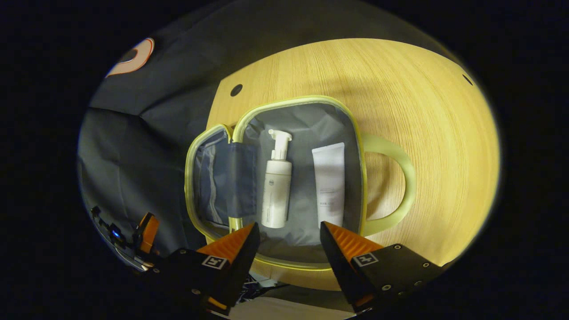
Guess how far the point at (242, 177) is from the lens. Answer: 25.3cm
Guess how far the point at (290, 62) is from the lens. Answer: 30.4cm
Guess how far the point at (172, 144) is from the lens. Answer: 38.5cm
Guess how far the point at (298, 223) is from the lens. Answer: 23.2cm
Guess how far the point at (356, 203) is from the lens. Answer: 15.7cm
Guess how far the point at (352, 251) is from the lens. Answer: 8.0cm
